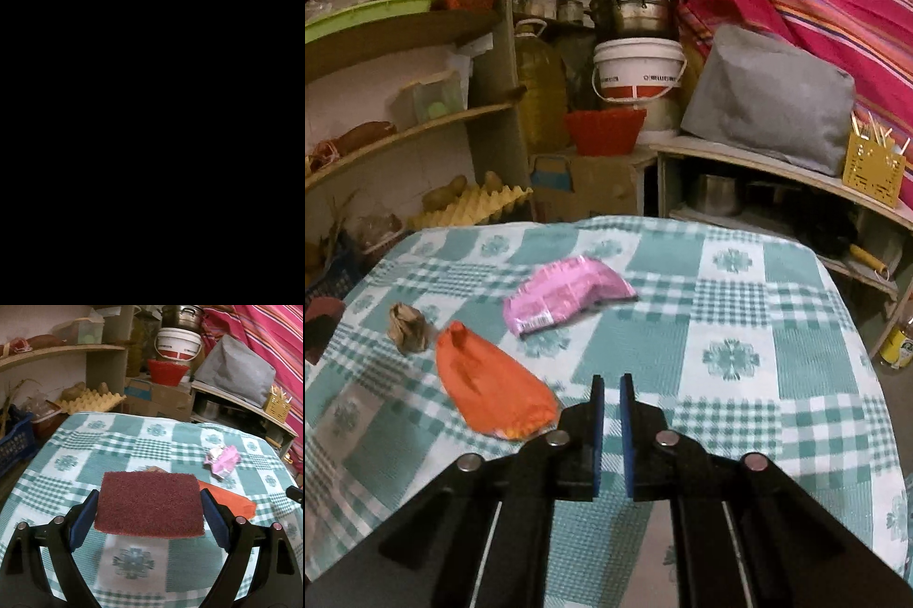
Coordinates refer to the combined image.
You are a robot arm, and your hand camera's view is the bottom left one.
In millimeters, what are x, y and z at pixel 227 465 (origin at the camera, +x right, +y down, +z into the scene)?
(159, 20, 272)

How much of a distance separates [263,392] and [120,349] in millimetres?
828

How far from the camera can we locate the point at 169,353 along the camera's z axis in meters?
0.732

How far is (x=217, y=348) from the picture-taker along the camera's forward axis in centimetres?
63.0

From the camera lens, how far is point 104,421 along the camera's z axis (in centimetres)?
36.1

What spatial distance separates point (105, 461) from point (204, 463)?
191mm

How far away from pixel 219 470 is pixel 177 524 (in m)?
0.206

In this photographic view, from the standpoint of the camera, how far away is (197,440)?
36.1 cm

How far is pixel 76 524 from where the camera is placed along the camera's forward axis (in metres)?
0.068

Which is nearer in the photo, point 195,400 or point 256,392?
point 256,392

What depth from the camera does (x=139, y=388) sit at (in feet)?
2.223

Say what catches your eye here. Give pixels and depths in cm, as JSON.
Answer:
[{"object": "flat orange plastic wrapper", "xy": [231, 503], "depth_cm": 20.9}]

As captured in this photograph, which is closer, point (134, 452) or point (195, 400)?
point (134, 452)

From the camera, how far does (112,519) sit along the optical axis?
9.7 cm

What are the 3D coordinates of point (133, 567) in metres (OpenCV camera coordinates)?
(-0.020, 0.131, 0.133)

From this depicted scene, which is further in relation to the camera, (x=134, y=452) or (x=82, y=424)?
(x=82, y=424)

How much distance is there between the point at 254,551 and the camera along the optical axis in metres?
0.147

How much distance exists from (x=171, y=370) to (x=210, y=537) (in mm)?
714
